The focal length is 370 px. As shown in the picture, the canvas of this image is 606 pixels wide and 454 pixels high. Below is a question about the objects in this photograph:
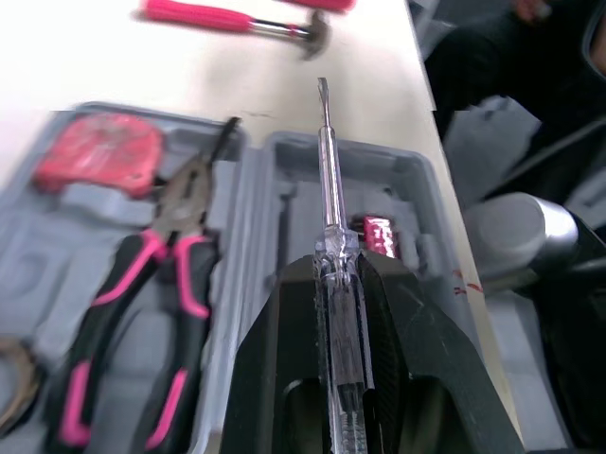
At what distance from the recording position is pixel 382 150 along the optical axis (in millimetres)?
257

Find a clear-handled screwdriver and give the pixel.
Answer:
[332, 236]

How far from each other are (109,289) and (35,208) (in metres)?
0.077

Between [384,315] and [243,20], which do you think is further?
[243,20]

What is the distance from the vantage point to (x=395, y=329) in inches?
2.50

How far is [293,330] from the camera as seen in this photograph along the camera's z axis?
0.065 m

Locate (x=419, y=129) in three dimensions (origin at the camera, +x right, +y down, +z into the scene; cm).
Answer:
(9.5, -8.8, 31.4)

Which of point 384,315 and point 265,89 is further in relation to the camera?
point 265,89

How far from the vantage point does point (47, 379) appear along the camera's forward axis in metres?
0.148

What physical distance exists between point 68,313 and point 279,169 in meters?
0.140

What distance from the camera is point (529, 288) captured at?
0.356 m

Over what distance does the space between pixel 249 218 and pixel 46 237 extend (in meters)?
0.105

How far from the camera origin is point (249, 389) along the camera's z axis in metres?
0.057

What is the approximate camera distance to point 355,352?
7.5 centimetres

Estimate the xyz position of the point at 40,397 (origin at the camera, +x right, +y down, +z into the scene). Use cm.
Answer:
(-10.4, 6.4, 14.4)

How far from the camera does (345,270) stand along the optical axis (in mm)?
92

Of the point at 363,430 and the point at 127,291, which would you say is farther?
the point at 127,291

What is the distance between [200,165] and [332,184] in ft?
0.429
